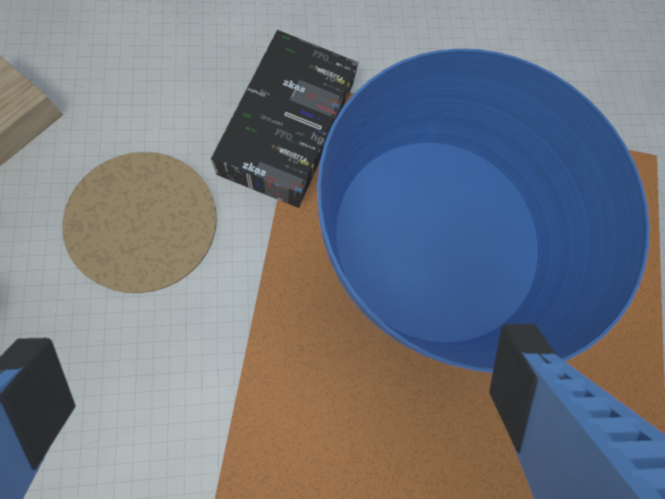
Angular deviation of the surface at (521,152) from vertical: 15 deg
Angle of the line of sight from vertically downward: 16 deg
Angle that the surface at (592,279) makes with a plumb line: 11 deg
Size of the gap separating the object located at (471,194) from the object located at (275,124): 1.7 cm
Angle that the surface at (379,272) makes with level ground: 0 deg
